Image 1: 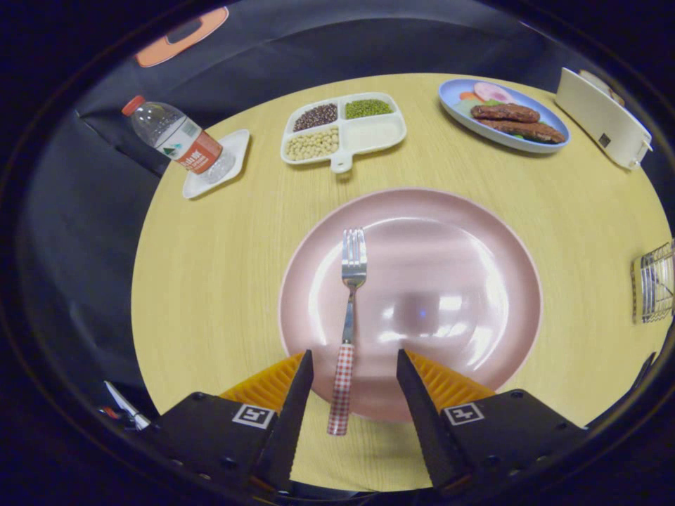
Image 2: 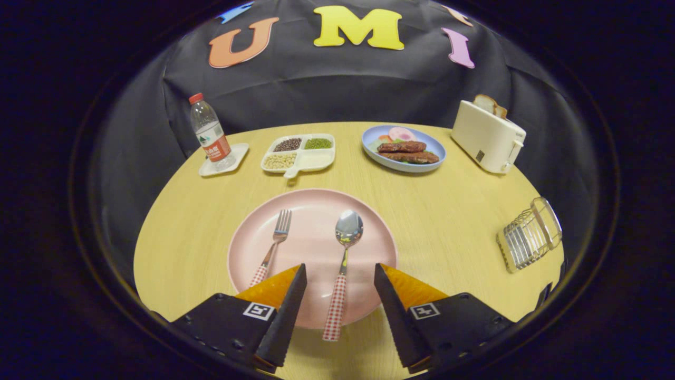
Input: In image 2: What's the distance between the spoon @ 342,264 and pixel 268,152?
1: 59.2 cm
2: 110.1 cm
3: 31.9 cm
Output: 3: 31.9 cm
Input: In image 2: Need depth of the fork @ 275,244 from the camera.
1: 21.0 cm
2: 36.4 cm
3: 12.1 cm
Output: 1: 21.0 cm
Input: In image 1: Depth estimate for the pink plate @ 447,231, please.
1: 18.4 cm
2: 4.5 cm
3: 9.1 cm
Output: 1: 18.4 cm
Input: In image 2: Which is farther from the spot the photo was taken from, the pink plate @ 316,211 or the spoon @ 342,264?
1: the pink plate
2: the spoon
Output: 1: the pink plate
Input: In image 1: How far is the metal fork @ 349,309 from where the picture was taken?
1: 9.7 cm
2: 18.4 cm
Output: 2: 18.4 cm
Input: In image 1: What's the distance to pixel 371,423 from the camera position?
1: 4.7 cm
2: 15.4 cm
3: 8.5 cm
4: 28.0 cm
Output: 2: 15.4 cm
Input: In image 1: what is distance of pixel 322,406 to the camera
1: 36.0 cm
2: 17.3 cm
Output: 2: 17.3 cm
